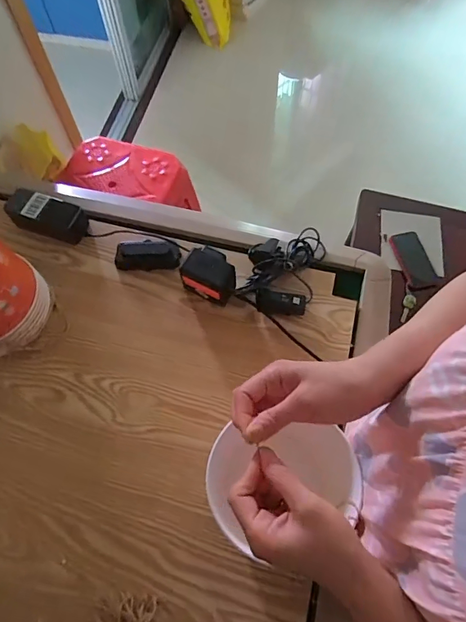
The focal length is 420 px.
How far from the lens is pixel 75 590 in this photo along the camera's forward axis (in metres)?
0.510

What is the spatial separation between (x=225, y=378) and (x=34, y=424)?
0.285 metres

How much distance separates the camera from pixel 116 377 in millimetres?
635

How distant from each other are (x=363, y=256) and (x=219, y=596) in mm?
551

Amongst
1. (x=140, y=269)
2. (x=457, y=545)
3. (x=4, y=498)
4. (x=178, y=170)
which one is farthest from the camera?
(x=178, y=170)

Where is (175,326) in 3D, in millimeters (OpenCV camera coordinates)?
(-93, 25, 674)

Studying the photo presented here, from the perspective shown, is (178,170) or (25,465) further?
(178,170)

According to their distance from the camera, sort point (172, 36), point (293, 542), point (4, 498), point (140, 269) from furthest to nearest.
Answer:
point (172, 36) > point (140, 269) > point (4, 498) > point (293, 542)

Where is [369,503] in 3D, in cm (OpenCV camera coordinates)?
(13.7, 19.3, 41.7)

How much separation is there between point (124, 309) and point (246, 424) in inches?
15.95

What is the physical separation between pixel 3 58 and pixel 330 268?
1069 mm

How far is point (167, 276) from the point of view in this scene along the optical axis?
0.703 meters

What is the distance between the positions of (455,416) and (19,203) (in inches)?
29.14

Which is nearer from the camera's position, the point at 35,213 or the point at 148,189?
the point at 35,213

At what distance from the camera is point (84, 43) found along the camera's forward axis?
2.257 metres

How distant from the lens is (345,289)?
0.690 metres

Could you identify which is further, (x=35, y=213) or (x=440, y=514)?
(x=35, y=213)

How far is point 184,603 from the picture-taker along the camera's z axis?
506 mm

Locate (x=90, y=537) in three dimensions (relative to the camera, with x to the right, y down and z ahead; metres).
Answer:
(-0.185, 0.293, 0.539)

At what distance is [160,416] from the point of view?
60.6 centimetres

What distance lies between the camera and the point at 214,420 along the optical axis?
1.977ft

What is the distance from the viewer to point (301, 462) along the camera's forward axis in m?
0.586

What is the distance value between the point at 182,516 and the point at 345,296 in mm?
412
